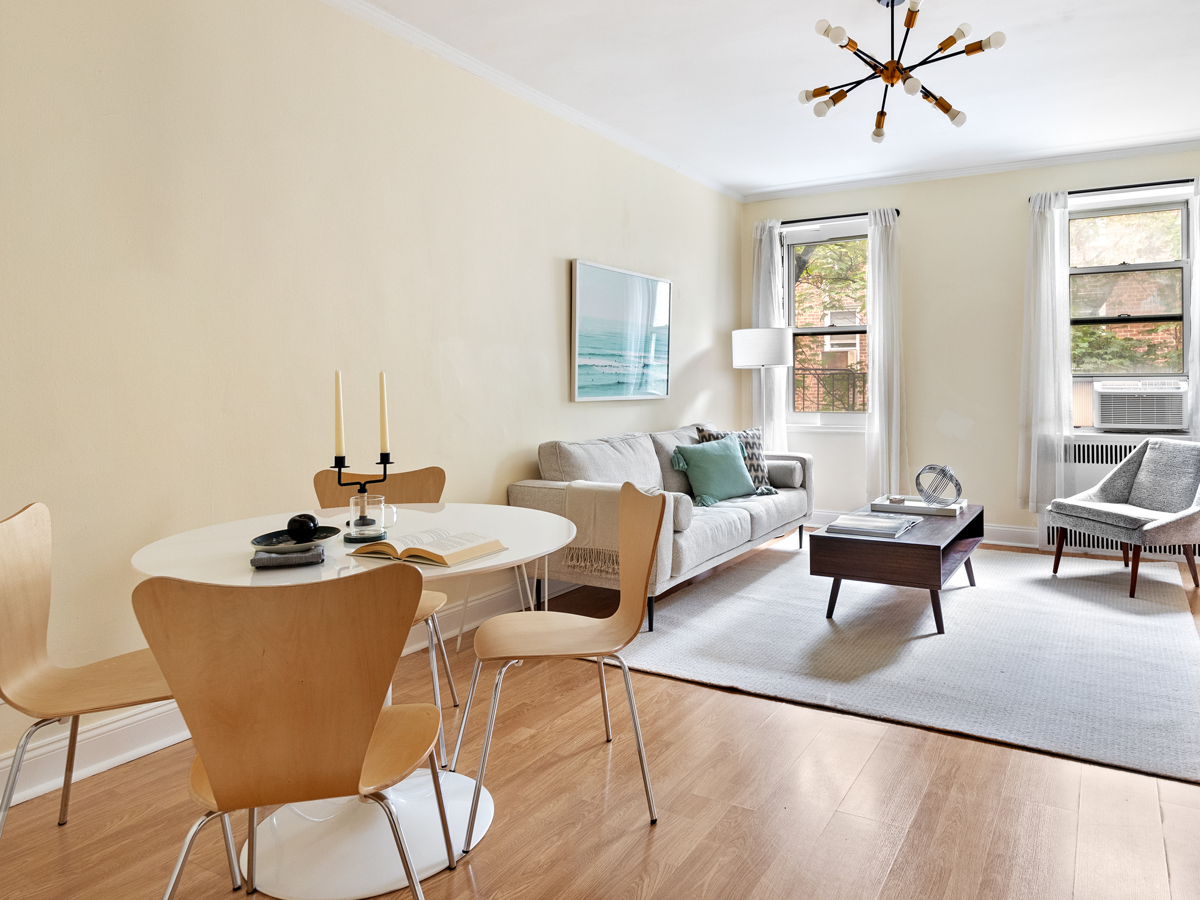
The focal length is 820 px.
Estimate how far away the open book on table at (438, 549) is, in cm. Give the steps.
Endpoints: (352, 553), (505, 548)
Actual size: about 33.6 cm
Size in pixels = sqrt((505 - 352)^2 + (553 - 548)^2) = 153 px
Distance = focal length * actual size / size in pixels = 820 * 33.6 / 153 = 180.1 cm
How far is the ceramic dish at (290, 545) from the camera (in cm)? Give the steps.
Endpoints: (251, 541), (340, 534)
Actual size: about 20.2 cm
Size in pixels = sqrt((340 - 251)^2 + (541 - 534)^2) = 89 px
Distance = focal length * actual size / size in pixels = 820 * 20.2 / 89 = 186.1 cm
